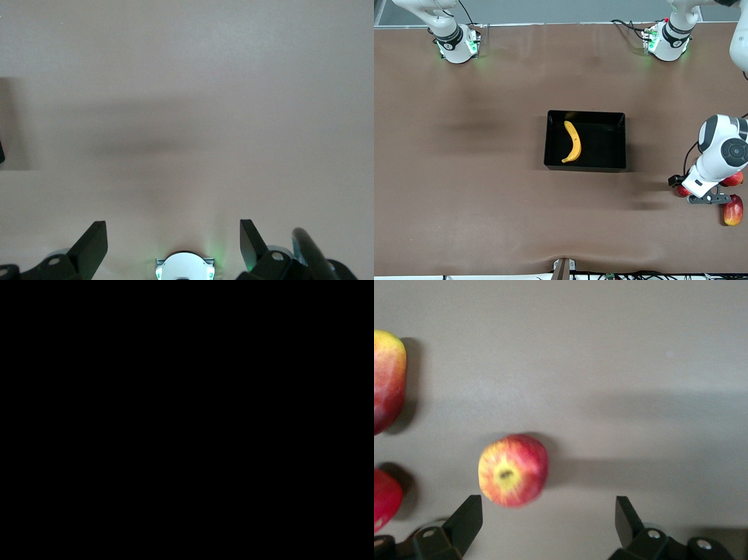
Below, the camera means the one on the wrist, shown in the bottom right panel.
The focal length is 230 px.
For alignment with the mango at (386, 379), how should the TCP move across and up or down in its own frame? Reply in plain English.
175 mm left and 101 mm up in the gripper frame.
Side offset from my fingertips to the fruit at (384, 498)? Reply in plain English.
Just about 186 mm left.
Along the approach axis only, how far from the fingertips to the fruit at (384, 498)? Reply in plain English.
Roughly 80 mm ahead of the tips.
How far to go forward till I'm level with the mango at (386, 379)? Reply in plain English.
Roughly 82 mm ahead of the tips.
